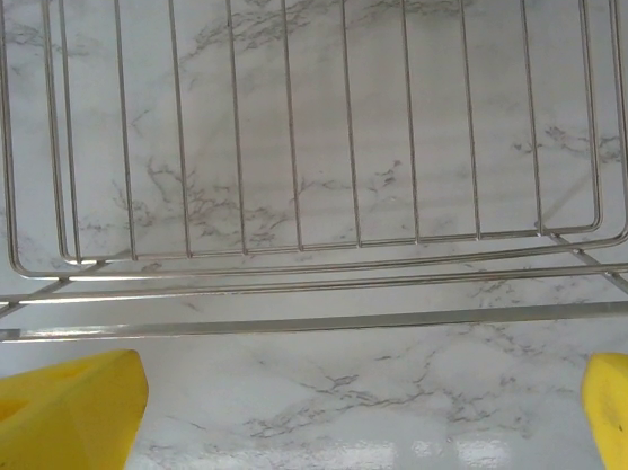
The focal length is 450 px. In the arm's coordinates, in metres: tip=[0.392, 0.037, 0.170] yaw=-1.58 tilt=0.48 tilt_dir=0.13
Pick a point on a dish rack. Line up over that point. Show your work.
Dish rack: at (417, 256)
Spot straight below the gripper: (375, 322)
Offset right in the picture ≈ 0.018 m
Offset up in the picture ≈ 0.013 m
Picture right, in the arm's axes = (cos(yaw), sin(yaw)) = (cos(-1.58), sin(-1.58)) = (-0.009, -1.000)
Picture up, in the arm's axes = (-sin(yaw), cos(yaw)) = (1.000, -0.009)
Move = offset right * picture right + offset up * picture up = 0.018 * (-0.009, -1.000) + 0.013 * (1.000, -0.009) = (0.013, -0.018) m
Goal = tip + move = (0.392, 0.037) + (0.013, -0.018) = (0.405, 0.019) m
Distance to move = sqrt(0.013^2 + (-0.018)^2) = 0.022 m
Lined up already (within 0.02 m)? 0.022 >= 0.02, so no
